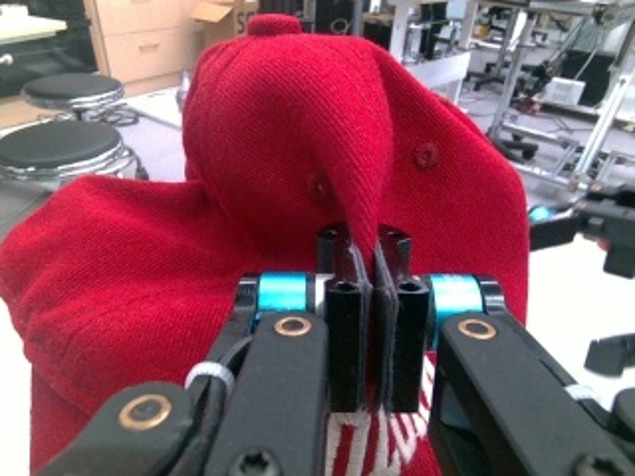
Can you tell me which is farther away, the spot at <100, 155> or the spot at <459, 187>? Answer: The spot at <100, 155>.
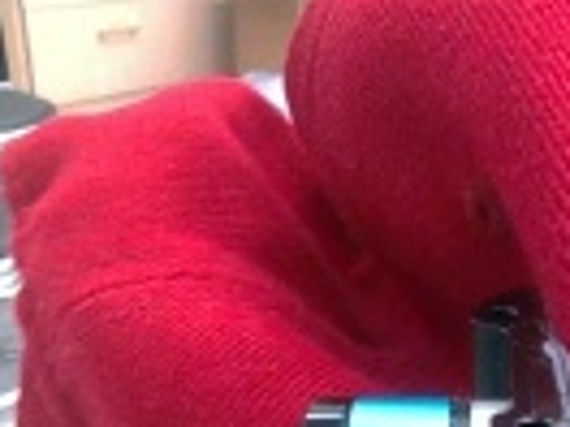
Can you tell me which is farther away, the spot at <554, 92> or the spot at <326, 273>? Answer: The spot at <326, 273>.
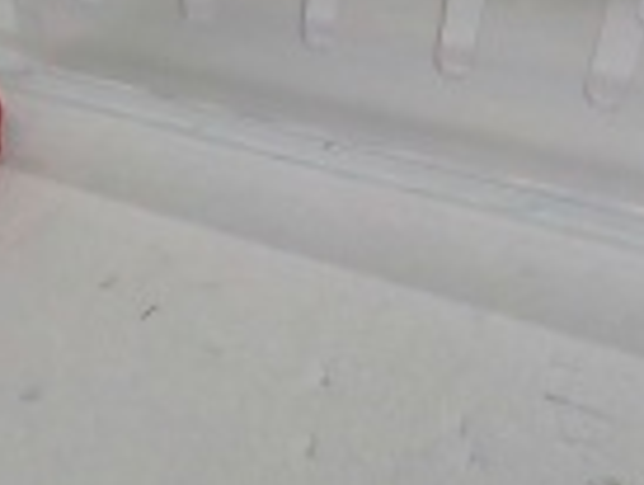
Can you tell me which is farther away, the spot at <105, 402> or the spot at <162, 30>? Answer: The spot at <162, 30>.
